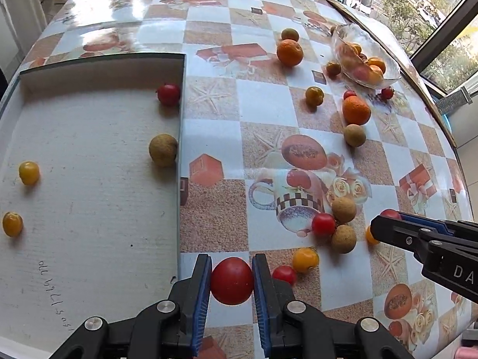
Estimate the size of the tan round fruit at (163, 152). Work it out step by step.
True size: about 2.7 cm
Endpoints: (163, 133), (163, 167)
Size in pixels = 167 - 133 = 34 px
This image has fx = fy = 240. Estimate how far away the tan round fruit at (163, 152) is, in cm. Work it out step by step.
Distance = focal length * true size / size in pixels = 240 * 2.7 / 34 = 19.1 cm
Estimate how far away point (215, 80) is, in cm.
24.5
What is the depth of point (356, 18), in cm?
37.5
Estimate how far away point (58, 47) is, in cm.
22.4
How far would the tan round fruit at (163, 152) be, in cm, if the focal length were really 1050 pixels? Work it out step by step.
Distance = focal length * true size / size in pixels = 1050 * 2.7 / 34 = 83.4 cm
